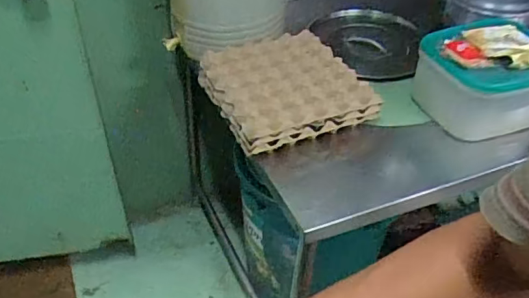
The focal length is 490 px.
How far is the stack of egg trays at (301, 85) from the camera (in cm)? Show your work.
Opposite edges: (200, 59), (380, 109)
Physical size ≈ 39.7 cm
Size in pixels = √((380 - 200)² + (109 - 59)²) = 187 px
Depth = focal length · physical size / size in pixels = 490 · 39.7 / 187 = 104.0 cm
